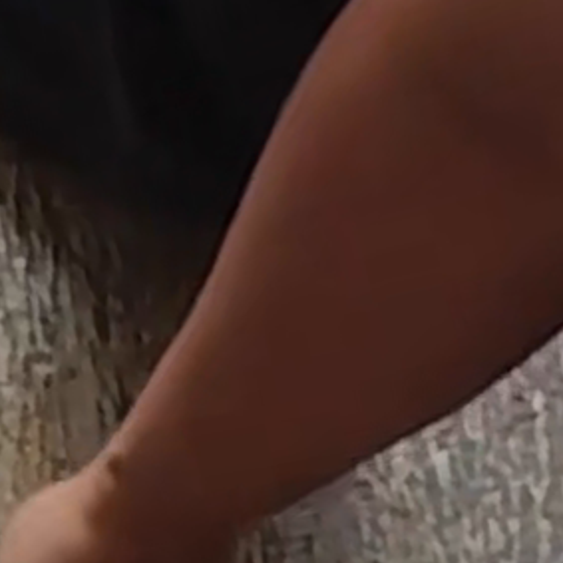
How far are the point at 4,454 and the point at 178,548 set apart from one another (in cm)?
23.3

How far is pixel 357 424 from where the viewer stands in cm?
42.1

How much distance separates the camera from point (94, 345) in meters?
0.738

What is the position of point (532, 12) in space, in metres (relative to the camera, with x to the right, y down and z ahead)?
(0.054, -0.058, 0.306)

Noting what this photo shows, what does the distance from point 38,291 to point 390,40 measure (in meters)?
0.451

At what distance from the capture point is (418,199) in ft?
1.140

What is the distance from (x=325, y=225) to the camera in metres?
0.365

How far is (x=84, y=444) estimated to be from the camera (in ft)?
2.340

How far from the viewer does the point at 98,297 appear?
0.751 m

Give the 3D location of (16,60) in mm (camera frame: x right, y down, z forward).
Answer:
(-129, -107, 676)

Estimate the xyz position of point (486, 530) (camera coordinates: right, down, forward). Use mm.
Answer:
(100, 121, 705)

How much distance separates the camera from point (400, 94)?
33.6 cm

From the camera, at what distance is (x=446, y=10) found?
0.319 m

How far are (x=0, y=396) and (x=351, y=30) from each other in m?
0.428

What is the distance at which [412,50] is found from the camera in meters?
0.329
